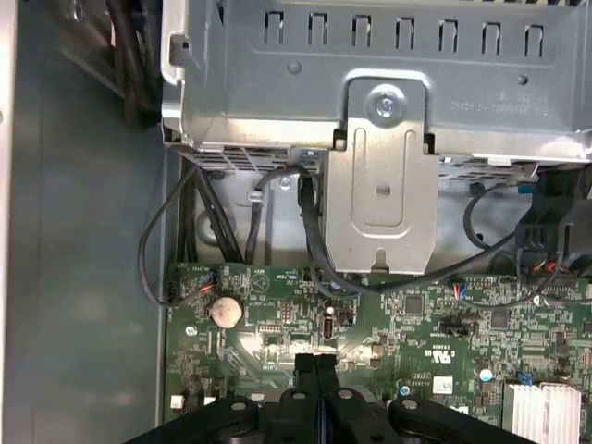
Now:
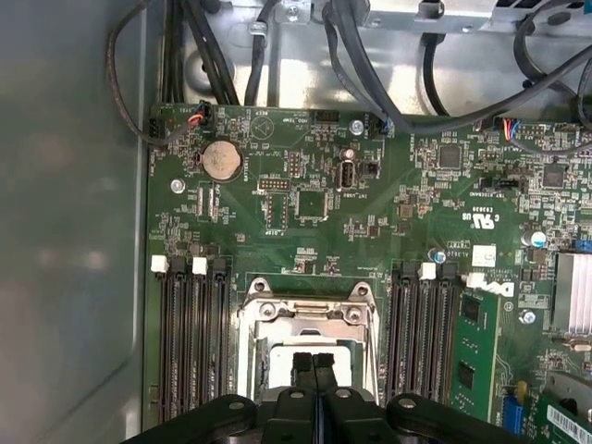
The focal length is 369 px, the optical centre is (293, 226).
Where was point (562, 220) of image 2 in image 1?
[507, 355]
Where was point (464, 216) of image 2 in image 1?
[426, 353]
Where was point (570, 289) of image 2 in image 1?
[512, 414]
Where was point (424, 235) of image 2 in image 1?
[392, 368]
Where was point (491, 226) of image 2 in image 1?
[448, 360]
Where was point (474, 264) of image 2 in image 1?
[434, 391]
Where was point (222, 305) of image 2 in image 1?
hidden
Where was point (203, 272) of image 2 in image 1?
hidden
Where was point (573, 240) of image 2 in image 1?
[516, 371]
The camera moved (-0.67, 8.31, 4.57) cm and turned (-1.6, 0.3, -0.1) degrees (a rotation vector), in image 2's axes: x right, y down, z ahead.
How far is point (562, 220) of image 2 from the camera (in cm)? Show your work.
In image 1: (507, 355)
Lens distortion: small
Corrected for the turn = (507, 355) rotated by (1.6, -0.3, 0.1) degrees = (502, 344)
Disparity in y = 344 - 220 = 124 px
Pixels from centre = 344 - 226 = 118 px
Depth = (focal length × move down - pixels from centre × move ahead) / disparity = (369 × 8.31 - 118 × 4.57) / 124 = (3066.39 - 539.26) / 124 = 2527.13 / 124 = 20.4 cm
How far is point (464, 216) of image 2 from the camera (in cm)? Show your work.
In image 1: (426, 353)
Lens distortion: small
Corrected for the turn = (426, 353) rotated by (1.6, -0.3, 0.1) degrees = (422, 342)
Disparity in y = 342 - 216 = 126 px
Pixels from centre = 342 - 226 = 116 px
Depth = (focal length × move down - pixels from centre × move ahead) / disparity = (369 × 8.31 - 116 × 4.57) / 126 = (3066.39 - 530.12) / 126 = 2536.27 / 126 = 20.1 cm
